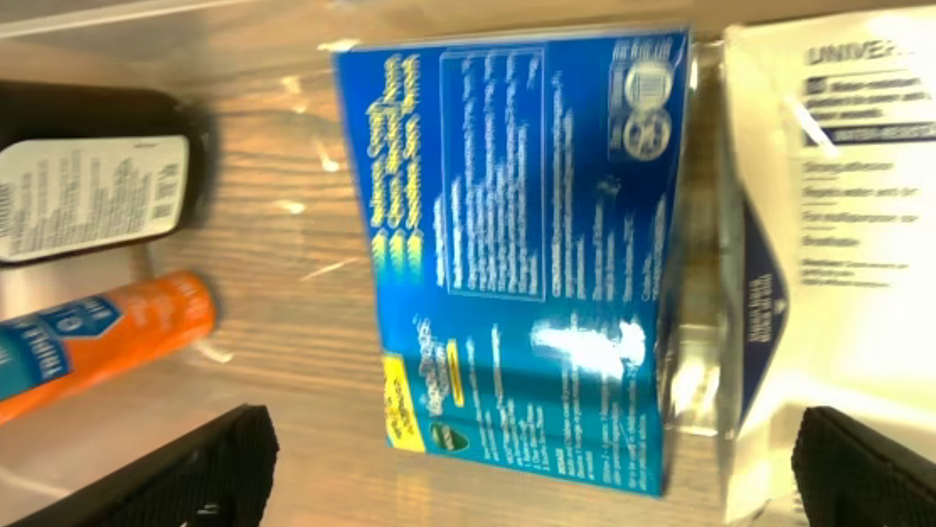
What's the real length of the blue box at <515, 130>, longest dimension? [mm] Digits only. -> 98
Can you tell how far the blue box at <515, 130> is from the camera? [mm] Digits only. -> 115
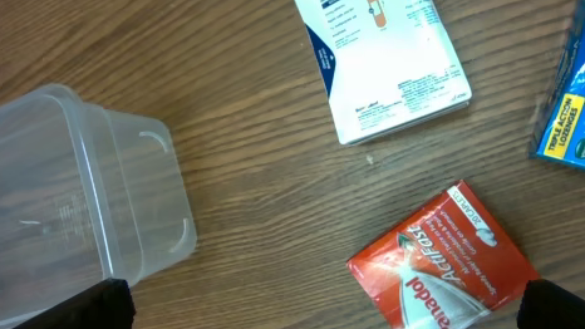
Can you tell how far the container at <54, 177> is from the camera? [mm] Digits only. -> 358
